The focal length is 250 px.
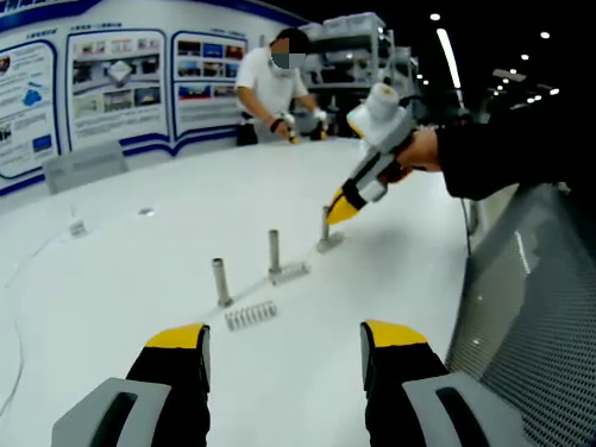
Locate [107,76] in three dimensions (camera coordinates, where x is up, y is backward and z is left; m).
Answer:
(1.163, -1.334, 1.518)

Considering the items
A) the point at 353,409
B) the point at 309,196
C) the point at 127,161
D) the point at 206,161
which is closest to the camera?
the point at 353,409

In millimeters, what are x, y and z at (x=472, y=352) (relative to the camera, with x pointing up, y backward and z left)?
(-140, -196, -188)

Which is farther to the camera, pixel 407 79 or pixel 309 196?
pixel 407 79

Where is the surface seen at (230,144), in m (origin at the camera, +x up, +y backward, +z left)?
(0.861, -2.589, 0.736)

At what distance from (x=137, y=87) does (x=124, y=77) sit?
0.515ft

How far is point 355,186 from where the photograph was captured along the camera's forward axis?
13.97 inches

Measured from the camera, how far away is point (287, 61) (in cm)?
122.1

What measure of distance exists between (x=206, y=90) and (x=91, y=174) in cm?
173.4

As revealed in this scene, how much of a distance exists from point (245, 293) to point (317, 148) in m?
1.12

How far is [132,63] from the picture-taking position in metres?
1.46

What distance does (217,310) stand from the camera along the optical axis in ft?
0.83

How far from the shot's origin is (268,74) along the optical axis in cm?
128.3

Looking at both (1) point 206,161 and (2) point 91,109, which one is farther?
(2) point 91,109

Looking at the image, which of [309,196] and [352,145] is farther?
[352,145]

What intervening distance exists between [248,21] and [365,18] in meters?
1.34

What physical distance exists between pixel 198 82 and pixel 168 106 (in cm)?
39.9

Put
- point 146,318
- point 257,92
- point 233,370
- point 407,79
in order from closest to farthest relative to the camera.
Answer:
1. point 233,370
2. point 146,318
3. point 257,92
4. point 407,79

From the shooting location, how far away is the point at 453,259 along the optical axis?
0.34 metres

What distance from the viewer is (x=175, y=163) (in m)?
0.98

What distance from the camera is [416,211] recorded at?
50.7 centimetres

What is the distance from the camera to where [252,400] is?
6.35 inches

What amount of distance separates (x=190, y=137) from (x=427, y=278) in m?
2.42
